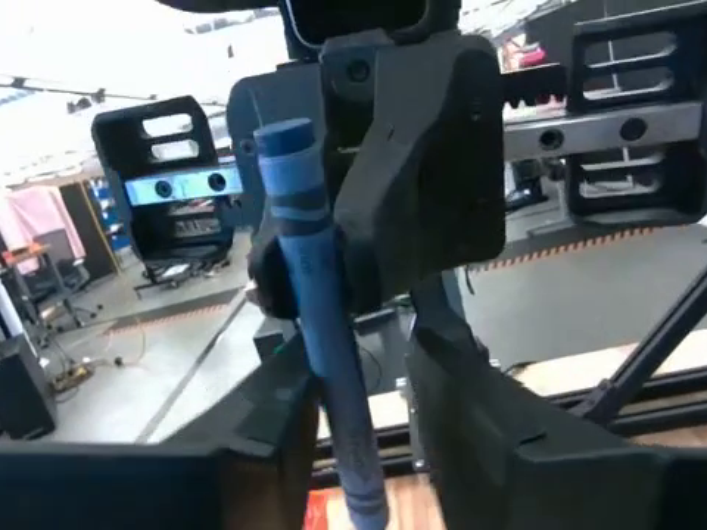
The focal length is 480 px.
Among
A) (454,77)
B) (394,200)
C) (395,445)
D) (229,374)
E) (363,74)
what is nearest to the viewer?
(394,200)

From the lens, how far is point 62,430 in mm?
2962

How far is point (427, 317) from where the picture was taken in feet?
1.742

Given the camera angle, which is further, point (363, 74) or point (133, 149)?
point (133, 149)

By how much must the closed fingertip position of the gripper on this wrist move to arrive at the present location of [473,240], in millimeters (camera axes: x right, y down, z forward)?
(29, -27, 24)

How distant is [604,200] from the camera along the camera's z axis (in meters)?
0.151

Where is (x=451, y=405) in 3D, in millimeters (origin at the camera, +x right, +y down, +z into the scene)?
(16, 23, 79)

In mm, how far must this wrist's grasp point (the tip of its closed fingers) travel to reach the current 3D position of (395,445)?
543

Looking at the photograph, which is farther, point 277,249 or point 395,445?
point 395,445

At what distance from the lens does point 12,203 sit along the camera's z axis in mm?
4628

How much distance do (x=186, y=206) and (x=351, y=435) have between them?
0.116m

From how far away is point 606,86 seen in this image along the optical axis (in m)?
0.142

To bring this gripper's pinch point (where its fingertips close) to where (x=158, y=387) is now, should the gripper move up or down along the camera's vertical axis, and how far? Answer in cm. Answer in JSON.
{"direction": "down", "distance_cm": 83.1}

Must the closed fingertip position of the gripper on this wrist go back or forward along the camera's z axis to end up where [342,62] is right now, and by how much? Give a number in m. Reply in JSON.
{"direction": "forward", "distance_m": 0.032}

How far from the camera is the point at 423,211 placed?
122mm

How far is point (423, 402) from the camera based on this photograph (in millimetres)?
92

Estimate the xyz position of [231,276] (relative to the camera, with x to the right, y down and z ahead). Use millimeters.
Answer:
(-1393, 126, 5380)

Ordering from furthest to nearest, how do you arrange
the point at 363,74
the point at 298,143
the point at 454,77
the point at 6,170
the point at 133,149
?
the point at 6,170 > the point at 133,149 > the point at 363,74 > the point at 454,77 > the point at 298,143

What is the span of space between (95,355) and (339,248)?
4.760 m

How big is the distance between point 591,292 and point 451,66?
307.3 centimetres

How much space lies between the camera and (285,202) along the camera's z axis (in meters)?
0.074

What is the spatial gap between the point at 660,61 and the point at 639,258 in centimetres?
345.5

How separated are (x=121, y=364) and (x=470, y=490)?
14.131 ft

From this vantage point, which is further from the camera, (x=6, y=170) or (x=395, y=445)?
(x=6, y=170)

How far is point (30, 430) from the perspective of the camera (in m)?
2.984

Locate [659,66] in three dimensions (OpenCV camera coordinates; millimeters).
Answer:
(85, -55, 138)

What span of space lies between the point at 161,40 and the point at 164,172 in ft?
17.123
